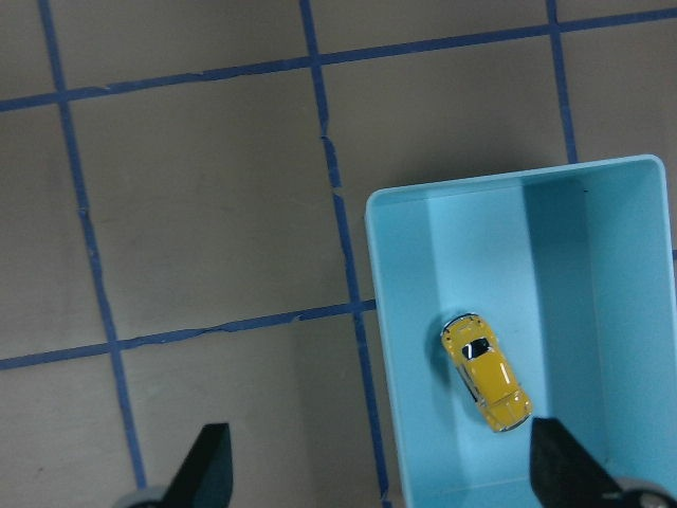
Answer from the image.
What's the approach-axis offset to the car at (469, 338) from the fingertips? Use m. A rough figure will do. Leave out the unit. 0.30
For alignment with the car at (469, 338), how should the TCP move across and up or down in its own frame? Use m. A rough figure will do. right 0.11, down 0.05
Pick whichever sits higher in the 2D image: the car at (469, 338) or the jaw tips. the car at (469, 338)
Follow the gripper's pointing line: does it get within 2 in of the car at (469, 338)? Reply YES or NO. NO
